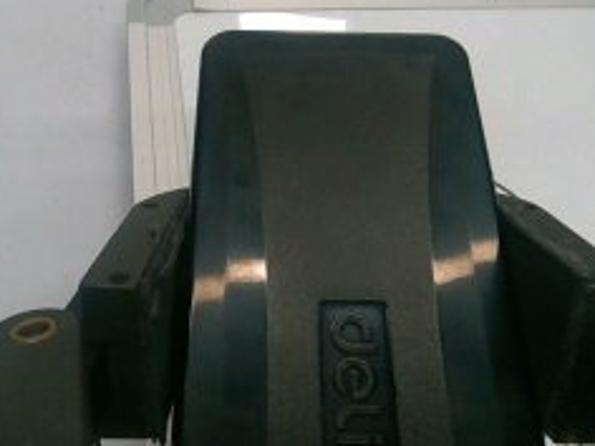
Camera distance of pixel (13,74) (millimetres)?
190mm
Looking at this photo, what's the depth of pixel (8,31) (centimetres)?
20.1cm
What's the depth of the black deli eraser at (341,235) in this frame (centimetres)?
8.3cm
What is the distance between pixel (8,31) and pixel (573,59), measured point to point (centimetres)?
22.1cm
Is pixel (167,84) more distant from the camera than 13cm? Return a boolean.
true
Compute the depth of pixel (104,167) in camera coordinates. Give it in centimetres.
17.5cm
